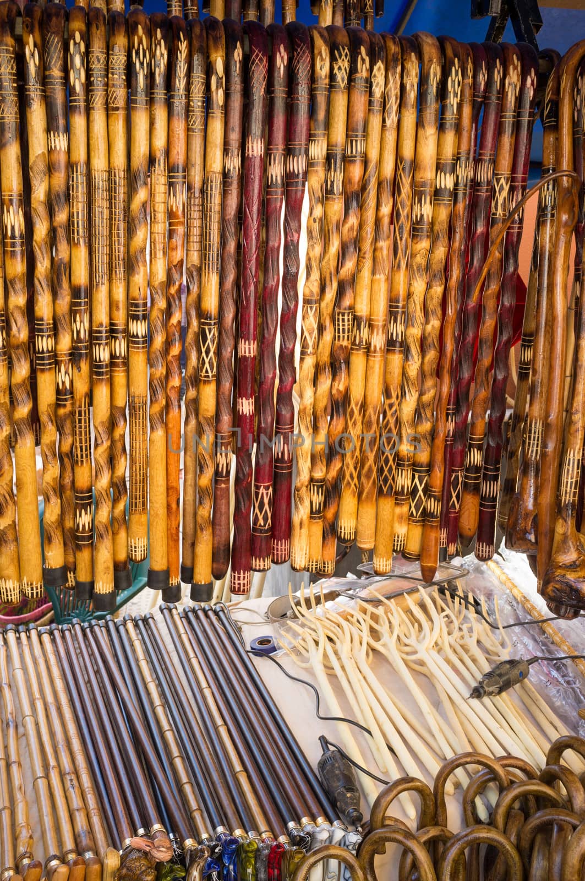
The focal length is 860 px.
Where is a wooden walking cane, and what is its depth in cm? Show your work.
Position in the image: (100, 311)
Opposite edges: (96, 7), (105, 606)
Span in the image = √((105 - 96)² + (606 - 7)²) = 599 px
True span ≈ 87.6 cm
Distance = focal length × true span / span in the image = 860 × 87.6 / 599 = 125.8 cm
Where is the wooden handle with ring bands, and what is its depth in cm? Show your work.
Position in the image: (309, 291)
Opposite edges: (300, 568), (322, 4)
Span in the image = √((322 - 300)² + (568 - 4)²) = 564 px
True span ≈ 86.4 cm
Distance = focal length × true span / span in the image = 860 × 86.4 / 564 = 131.7 cm
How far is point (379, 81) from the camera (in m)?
1.25
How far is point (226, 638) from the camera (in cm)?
188.5
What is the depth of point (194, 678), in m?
1.75
